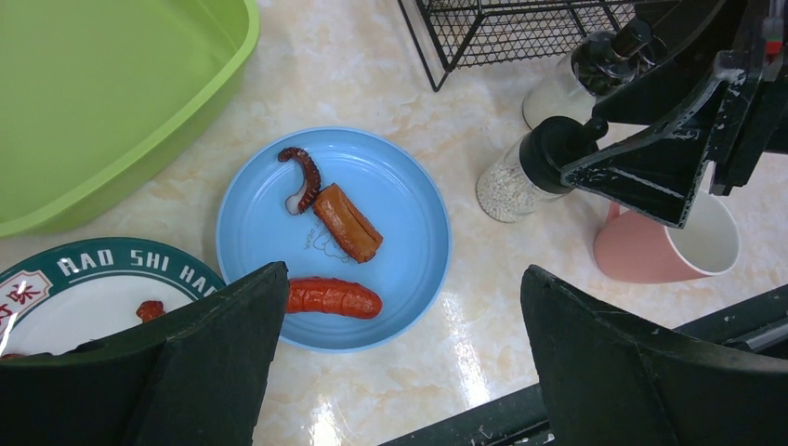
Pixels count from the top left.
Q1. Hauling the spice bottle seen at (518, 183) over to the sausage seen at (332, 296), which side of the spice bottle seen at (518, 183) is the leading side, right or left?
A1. left

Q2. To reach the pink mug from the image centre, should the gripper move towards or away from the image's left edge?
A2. away from

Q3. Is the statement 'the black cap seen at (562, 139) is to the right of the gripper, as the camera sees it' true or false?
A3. true

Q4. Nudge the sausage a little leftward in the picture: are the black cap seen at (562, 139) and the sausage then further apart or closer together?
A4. further apart

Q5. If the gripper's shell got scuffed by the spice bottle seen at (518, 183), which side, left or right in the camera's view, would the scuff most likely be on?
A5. right

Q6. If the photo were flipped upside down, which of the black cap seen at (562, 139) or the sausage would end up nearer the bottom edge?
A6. the black cap

